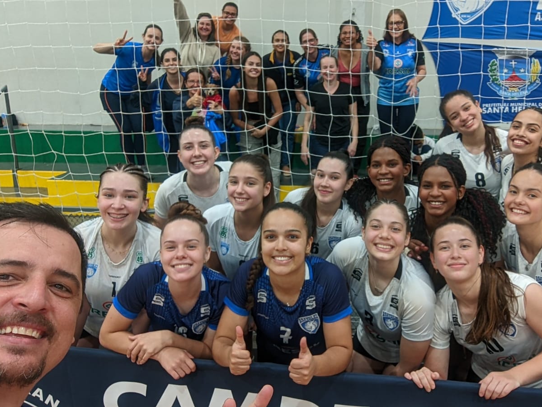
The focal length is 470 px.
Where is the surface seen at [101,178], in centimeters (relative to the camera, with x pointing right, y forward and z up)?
(-87, 251, 13)

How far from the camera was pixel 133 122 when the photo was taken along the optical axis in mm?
5187

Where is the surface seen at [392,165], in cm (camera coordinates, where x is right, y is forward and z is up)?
(70, 266, 22)

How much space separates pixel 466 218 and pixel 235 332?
4.21ft

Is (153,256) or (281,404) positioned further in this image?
(153,256)

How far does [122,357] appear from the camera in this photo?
209 centimetres

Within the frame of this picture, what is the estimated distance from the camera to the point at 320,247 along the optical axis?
268cm

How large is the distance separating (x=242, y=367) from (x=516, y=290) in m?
1.14

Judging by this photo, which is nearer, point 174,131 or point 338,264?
point 338,264

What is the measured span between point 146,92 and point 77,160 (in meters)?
2.25

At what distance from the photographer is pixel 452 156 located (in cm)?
245

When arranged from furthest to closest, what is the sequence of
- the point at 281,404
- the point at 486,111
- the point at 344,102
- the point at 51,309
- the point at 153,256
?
the point at 486,111 → the point at 344,102 → the point at 153,256 → the point at 281,404 → the point at 51,309

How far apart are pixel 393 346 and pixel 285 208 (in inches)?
34.3

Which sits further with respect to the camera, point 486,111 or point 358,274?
point 486,111

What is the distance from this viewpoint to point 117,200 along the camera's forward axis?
2.38m

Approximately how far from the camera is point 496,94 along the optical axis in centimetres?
528

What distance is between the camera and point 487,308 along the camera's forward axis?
185 cm

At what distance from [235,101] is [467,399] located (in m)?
3.53

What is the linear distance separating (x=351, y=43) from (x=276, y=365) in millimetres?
3313

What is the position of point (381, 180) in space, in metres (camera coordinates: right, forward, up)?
(0.64, 2.67, 0.13)

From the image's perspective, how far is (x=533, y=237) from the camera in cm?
207

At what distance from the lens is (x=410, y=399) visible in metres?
1.85

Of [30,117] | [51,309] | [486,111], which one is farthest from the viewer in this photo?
[30,117]
